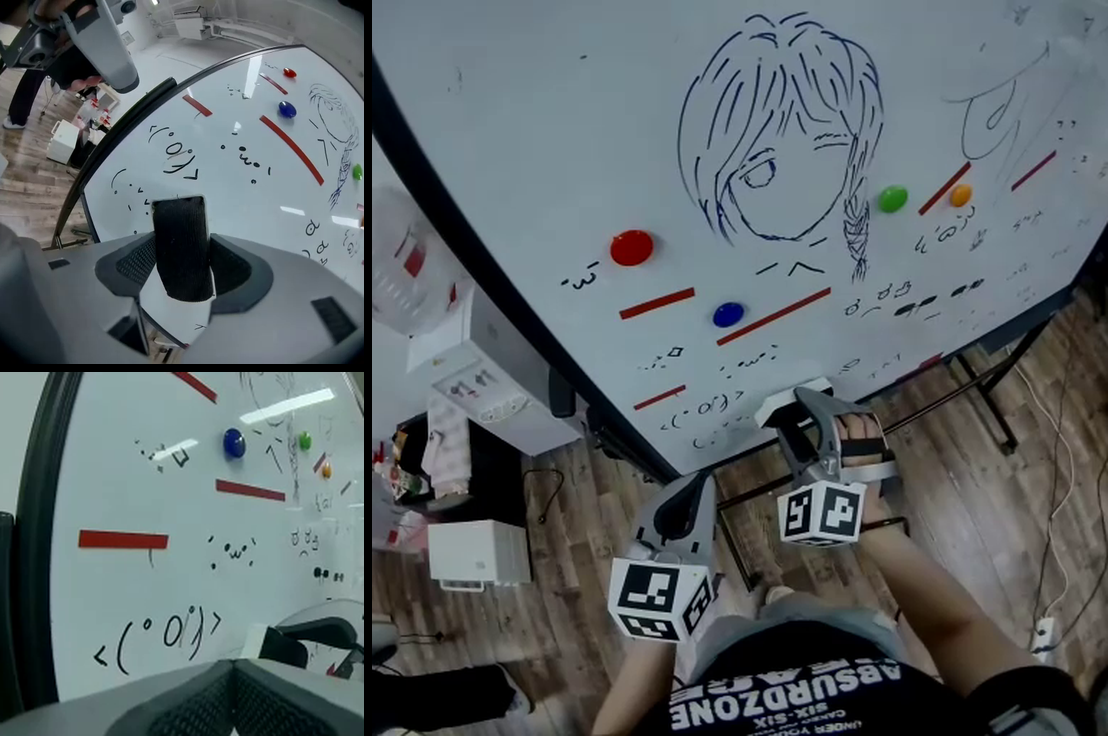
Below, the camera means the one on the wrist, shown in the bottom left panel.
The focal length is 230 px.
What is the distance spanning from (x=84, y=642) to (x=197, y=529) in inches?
4.75

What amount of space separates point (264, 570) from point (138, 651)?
0.167 metres

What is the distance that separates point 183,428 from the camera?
18.2 centimetres

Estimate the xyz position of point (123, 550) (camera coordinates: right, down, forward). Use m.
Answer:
(-0.040, -0.002, 0.160)

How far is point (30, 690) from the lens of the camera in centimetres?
12.2

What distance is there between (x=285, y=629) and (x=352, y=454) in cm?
59.1

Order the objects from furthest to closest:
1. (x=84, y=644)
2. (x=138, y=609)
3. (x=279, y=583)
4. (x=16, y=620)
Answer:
(x=279, y=583) → (x=138, y=609) → (x=84, y=644) → (x=16, y=620)

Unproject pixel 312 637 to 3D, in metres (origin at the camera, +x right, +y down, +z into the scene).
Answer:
(0.133, 0.090, 0.212)

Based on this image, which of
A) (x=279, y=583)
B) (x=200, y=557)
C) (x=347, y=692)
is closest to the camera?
(x=347, y=692)

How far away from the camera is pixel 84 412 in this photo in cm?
13.5

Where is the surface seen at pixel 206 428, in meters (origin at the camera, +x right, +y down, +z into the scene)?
(0.020, -0.114, 0.196)

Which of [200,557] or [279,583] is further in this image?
[279,583]

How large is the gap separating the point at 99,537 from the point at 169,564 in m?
0.057

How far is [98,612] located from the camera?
0.151m

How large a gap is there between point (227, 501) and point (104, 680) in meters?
0.182

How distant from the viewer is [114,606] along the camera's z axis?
0.158 m

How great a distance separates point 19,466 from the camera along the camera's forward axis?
4.65 inches

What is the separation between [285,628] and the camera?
22.4cm

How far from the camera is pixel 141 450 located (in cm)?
16.2

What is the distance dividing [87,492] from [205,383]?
152mm

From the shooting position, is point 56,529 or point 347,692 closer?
point 347,692

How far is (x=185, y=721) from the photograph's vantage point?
0.226ft

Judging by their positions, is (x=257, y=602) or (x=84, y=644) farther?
(x=257, y=602)
